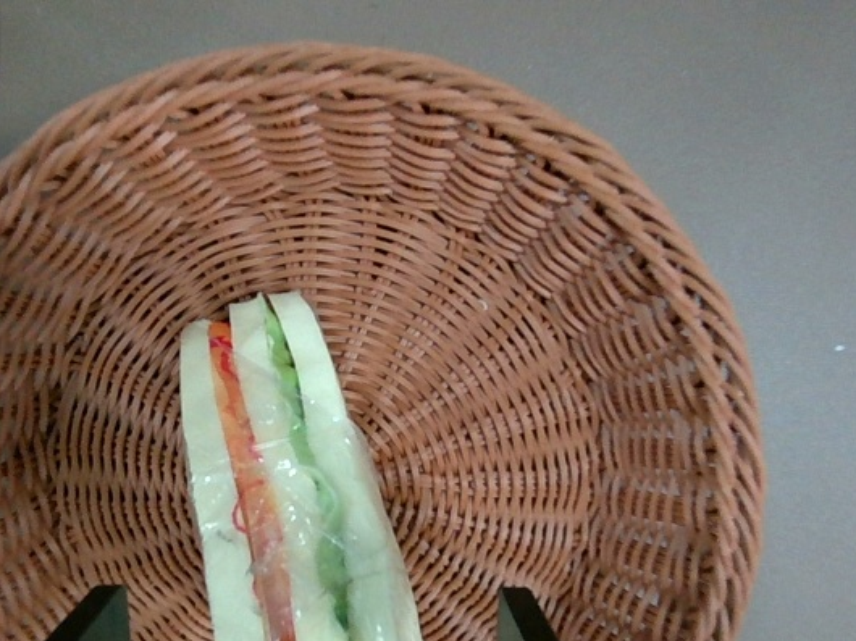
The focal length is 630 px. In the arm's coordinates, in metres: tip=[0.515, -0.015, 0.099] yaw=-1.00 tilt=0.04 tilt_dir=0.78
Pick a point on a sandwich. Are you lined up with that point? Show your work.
Sandwich: at (304, 564)
Spot straight below the gripper: (318, 596)
Offset right in the picture ≈ -0.003 m
Offset up in the picture ≈ 0.010 m
Picture right, in the arm's axes = (cos(yaw), sin(yaw)) = (cos(-1.00), sin(-1.00)) = (0.540, -0.841)
Picture up, in the arm's axes = (-sin(yaw), cos(yaw)) = (0.841, 0.540)
Move = offset right · picture right + offset up · picture up = -0.003 · (0.540, -0.841) + 0.010 · (0.841, 0.540) = (0.007, 0.008) m
New position = tip + move = (0.515, -0.015) + (0.007, 0.008) = (0.522, -0.007) m
Length of the move = √(0.007² + 0.008²) = 0.011 m
Lined up (within 0.02 m)? 0.011 < 0.02, so yes
